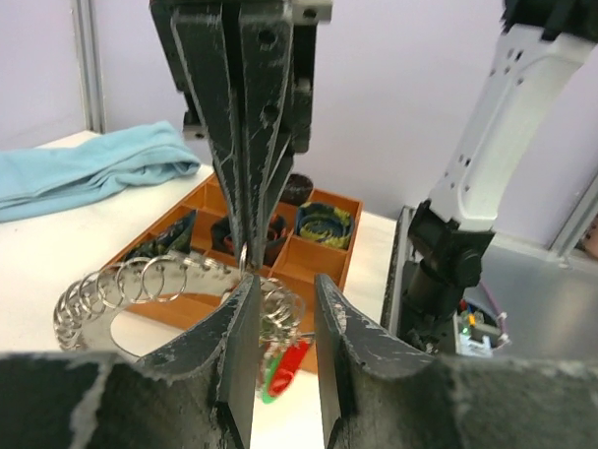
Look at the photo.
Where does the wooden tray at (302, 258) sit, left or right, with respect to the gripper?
right
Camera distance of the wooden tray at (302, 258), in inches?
21.0
